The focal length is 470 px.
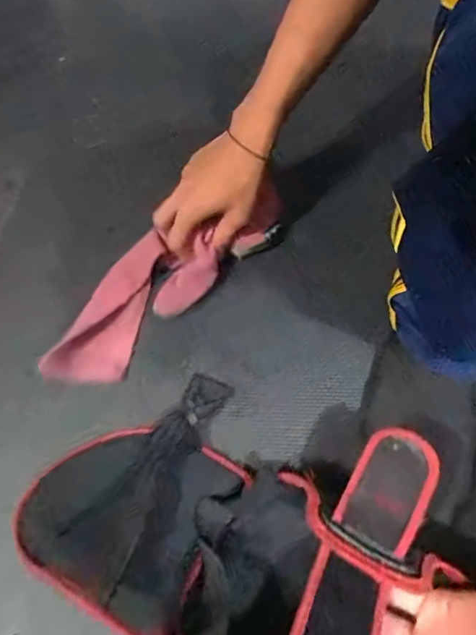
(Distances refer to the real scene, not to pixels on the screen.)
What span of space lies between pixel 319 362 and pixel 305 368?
0.61 inches

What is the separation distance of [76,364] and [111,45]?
1.718 ft

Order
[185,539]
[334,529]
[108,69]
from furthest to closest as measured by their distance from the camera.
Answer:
1. [108,69]
2. [185,539]
3. [334,529]

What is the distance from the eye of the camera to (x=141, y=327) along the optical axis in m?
0.497

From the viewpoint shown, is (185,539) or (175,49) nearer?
(185,539)

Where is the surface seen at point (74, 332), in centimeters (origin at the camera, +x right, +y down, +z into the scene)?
(-15.3, 0.6, 48.2)

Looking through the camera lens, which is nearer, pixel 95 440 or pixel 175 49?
pixel 95 440

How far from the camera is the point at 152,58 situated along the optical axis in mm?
734

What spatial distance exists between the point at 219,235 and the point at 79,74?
43.8 centimetres

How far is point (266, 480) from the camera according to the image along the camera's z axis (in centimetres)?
43.5

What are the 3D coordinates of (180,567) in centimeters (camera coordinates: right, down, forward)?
(-3.8, 17.3, 39.5)

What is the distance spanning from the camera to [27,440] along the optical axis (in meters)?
0.466

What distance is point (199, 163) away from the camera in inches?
17.97

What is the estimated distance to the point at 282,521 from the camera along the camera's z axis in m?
0.413

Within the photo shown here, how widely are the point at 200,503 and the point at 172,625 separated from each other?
7.9 centimetres

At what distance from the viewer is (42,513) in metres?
0.408

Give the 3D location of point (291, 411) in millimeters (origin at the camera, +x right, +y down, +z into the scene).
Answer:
(53, 81, 465)

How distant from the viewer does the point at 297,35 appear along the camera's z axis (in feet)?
1.200

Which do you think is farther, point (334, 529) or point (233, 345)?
point (233, 345)

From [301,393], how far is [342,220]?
7.30 inches

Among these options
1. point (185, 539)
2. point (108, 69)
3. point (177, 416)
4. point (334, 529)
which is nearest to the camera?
point (334, 529)

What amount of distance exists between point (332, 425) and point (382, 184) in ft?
0.833

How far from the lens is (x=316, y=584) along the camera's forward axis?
347 millimetres
